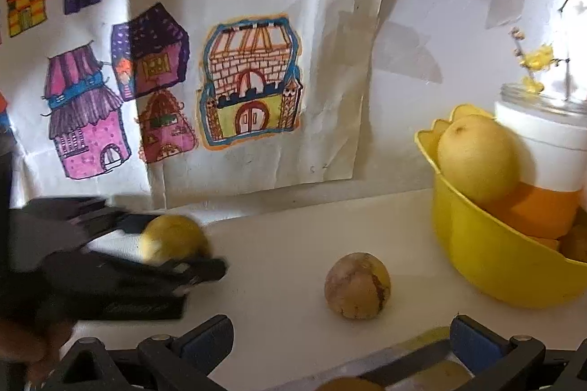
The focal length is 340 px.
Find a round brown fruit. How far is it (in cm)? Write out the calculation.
Pixel: (358, 287)
Edges: (357, 252), (357, 321)
Apparent size = 321 - 252 = 69 px
Physical size ≈ 4.9 cm
Depth = focal length × physical size / apparent size = 340 × 4.9 / 69 = 24.1 cm
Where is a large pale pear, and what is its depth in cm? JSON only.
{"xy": [477, 161], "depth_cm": 18.0}
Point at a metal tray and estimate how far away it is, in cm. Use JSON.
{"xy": [410, 361], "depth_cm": 21.2}
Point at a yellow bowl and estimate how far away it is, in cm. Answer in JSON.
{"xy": [518, 269], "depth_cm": 20.5}
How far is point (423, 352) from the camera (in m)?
0.216
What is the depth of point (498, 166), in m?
0.177
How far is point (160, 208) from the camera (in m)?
0.266
